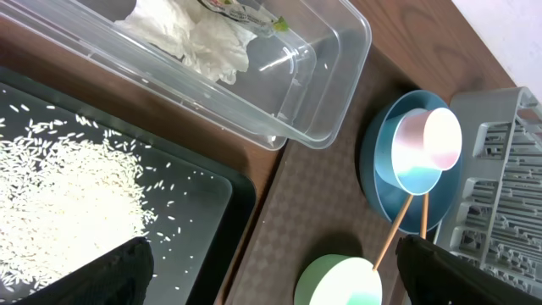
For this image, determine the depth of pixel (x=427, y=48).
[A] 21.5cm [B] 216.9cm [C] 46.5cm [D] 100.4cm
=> [C] 46.5cm
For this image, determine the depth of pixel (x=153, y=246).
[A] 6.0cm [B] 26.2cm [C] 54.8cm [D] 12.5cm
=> [B] 26.2cm
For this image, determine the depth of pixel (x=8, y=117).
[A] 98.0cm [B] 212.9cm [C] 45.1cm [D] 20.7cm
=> [D] 20.7cm
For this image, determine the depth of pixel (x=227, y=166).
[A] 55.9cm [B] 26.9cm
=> [B] 26.9cm
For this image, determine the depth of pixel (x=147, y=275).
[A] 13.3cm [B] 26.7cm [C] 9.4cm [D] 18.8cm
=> [C] 9.4cm
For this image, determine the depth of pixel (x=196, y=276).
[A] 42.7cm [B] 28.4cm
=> [B] 28.4cm
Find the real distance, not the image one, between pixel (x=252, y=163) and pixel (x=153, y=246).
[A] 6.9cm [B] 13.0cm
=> [B] 13.0cm
